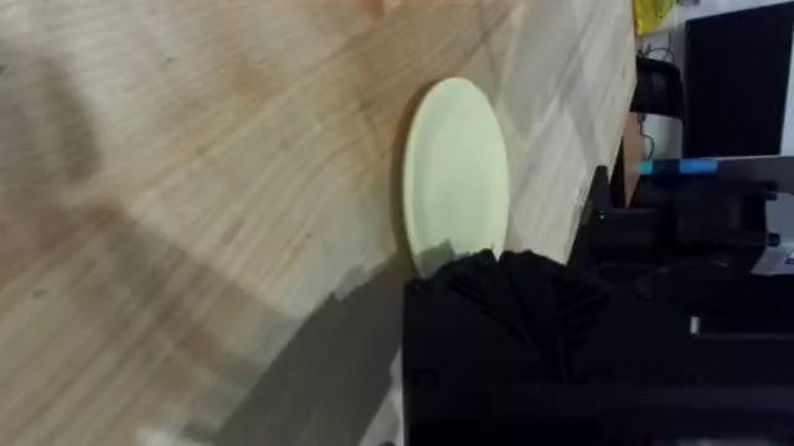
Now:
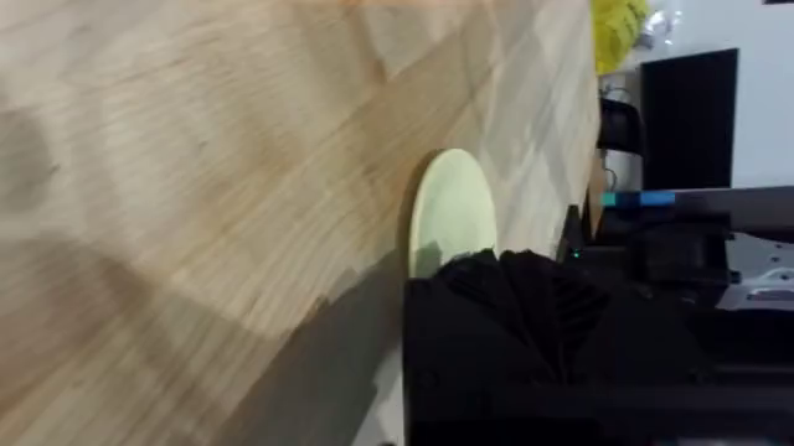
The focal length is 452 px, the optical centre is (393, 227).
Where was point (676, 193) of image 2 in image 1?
[719, 161]
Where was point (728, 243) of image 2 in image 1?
[768, 203]
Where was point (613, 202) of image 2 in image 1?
[650, 170]
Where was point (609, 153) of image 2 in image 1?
[648, 117]
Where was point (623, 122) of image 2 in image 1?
[663, 82]
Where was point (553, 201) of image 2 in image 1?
[579, 161]
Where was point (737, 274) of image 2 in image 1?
[776, 236]
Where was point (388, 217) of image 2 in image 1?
[388, 158]
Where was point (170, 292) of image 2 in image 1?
[138, 212]
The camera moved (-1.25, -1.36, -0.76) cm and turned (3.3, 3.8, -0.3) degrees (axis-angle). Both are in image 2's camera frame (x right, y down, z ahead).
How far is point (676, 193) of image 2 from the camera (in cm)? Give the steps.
In image 1: (719, 161)
Lens distortion: small
Without the rotation = (719, 161) rotated by (-3.3, -3.8, 0.3) degrees = (674, 191)
Shift in x = 674 - 676 = -2 px, too small to triangulate
Depth: about 217.4 cm
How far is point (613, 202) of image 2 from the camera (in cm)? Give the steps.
In image 1: (650, 170)
Lens distortion: small
Without the rotation = (650, 170) rotated by (-3.3, -3.8, 0.3) degrees = (611, 199)
Shift in y = 199 - 202 = -3 px, too small to triangulate
Depth: about 230.5 cm
